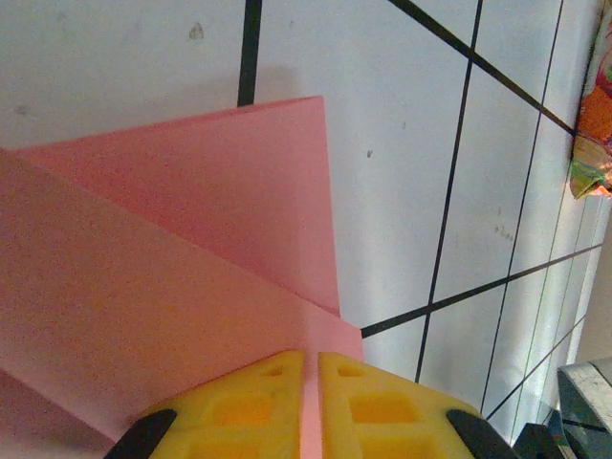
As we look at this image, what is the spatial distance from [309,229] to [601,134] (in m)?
0.27

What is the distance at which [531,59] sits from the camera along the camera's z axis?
0.610 feet

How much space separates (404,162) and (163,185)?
0.264ft

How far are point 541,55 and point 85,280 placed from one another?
0.23m

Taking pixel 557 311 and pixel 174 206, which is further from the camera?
pixel 557 311

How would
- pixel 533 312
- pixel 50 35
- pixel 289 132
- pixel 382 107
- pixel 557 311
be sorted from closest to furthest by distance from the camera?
pixel 50 35, pixel 289 132, pixel 382 107, pixel 533 312, pixel 557 311

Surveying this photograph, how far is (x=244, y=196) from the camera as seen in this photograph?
80mm

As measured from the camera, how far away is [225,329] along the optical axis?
79 millimetres

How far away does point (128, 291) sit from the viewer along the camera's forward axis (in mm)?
65

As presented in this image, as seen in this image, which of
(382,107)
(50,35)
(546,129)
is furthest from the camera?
(546,129)

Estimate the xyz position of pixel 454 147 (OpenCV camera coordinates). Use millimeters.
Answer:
(58, -32, 145)

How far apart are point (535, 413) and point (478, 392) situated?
0.23 m

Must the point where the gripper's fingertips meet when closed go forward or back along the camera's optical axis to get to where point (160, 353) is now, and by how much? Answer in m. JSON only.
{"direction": "back", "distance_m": 0.024}

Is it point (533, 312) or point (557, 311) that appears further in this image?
point (557, 311)

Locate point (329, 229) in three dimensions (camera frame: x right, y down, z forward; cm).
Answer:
(0.7, -0.1, 10.0)

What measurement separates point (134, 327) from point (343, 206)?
0.06 meters

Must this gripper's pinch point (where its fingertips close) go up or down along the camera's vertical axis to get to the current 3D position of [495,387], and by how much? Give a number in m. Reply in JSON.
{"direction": "down", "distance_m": 0.072}

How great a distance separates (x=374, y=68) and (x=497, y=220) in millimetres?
129

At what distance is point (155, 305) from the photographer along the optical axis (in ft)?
0.23

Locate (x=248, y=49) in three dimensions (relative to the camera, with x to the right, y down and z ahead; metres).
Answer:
(-0.011, -0.036, 0.075)

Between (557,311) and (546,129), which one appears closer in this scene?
(546,129)

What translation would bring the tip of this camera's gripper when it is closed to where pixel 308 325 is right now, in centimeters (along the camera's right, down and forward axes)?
(0.0, -1.0, 0.5)

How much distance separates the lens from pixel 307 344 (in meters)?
0.10

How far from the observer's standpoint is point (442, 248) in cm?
15.4

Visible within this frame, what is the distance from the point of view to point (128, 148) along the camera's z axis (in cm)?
6.1

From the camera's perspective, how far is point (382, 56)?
0.342 ft

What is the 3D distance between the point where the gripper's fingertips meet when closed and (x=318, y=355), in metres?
0.009
